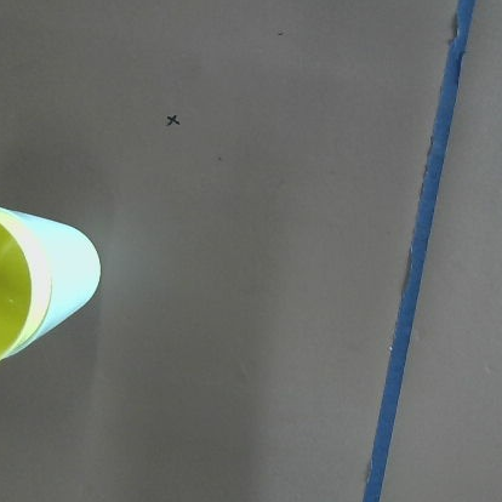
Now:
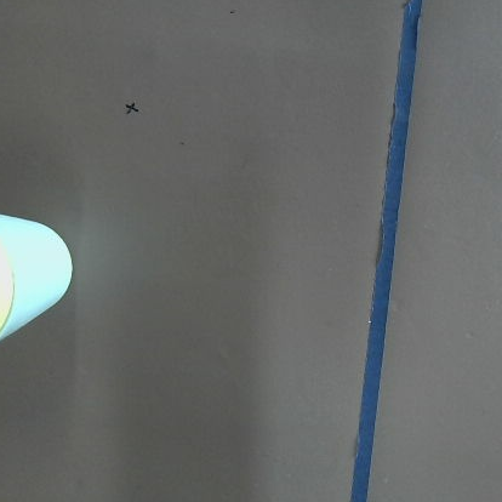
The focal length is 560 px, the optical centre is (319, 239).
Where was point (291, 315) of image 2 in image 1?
[314, 337]
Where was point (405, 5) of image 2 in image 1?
[451, 41]
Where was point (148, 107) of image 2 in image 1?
[189, 120]
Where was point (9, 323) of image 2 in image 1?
[44, 324]
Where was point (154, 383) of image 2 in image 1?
[172, 394]
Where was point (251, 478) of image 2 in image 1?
[261, 496]
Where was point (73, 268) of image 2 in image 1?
[101, 274]
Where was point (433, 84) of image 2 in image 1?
[472, 120]
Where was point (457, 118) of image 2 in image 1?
[493, 155]
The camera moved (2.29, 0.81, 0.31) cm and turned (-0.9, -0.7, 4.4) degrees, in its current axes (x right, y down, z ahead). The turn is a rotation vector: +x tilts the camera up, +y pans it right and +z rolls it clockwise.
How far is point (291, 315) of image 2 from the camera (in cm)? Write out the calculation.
In image 1: (314, 337)
Lens distortion: small
Without the rotation = (314, 337) rotated by (0.9, 0.7, -4.4) degrees = (328, 328)
Disparity in x = 328 - 291 = 37 px
Pixels from centre = 328 - 319 = 9 px
Depth = (focal length · move right - pixels from centre · move ahead) / disparity = (560 · 2.29 - 9 · 0.31) / 37 = (1282.4 - 2.79) / 37 = 1279.61 / 37 = 34.6 cm
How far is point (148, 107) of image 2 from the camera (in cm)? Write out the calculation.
In image 1: (189, 120)
Lens distortion: small
Without the rotation = (189, 120) rotated by (0.9, 0.7, -4.4) degrees = (187, 121)
Disparity in x = 187 - 148 = 39 px
Pixels from centre = 187 - 319 = -132 px
Depth = (focal length · move right - pixels from centre · move ahead) / disparity = (560 · 2.29 - (-132) · 0.31) / 39 = (1282.4 - (-40.92)) / 39 = 1323.32 / 39 = 33.9 cm
